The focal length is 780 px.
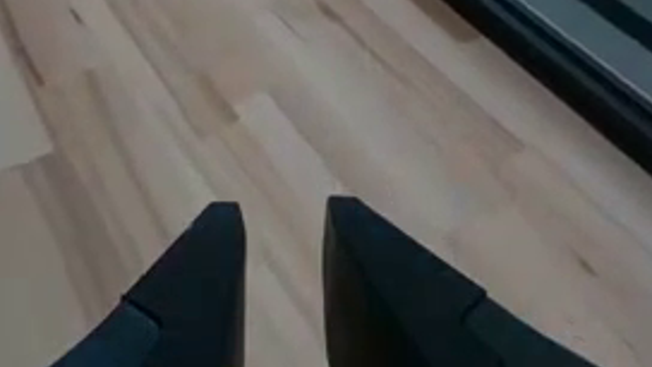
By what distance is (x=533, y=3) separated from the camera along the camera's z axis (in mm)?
1778

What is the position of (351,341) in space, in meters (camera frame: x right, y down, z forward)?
(0.002, 0.017, 0.088)

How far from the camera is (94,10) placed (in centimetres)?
47.2

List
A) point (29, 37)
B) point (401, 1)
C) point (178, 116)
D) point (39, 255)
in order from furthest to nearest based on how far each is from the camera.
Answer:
point (401, 1) → point (29, 37) → point (178, 116) → point (39, 255)

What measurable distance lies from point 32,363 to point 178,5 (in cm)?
24.4

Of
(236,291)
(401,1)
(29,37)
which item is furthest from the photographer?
(401,1)

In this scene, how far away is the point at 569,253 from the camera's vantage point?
384mm

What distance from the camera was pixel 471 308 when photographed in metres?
0.078

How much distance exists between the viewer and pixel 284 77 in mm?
444

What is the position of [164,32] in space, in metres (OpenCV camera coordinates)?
(-0.099, -0.092, 0.462)

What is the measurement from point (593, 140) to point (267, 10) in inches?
7.73

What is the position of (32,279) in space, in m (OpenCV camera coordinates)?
(-0.137, 0.045, 0.354)

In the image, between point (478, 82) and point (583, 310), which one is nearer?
point (583, 310)

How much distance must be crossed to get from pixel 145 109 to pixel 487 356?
14.81 inches

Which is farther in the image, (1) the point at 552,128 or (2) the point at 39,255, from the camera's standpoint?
(1) the point at 552,128

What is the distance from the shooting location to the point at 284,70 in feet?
1.470

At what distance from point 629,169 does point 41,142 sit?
11.80 inches

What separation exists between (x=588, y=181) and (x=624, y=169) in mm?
20

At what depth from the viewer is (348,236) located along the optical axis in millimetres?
94

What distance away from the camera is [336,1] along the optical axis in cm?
48.6

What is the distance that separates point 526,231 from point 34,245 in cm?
23.3

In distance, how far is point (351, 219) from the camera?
101 mm

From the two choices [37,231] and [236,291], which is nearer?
[236,291]
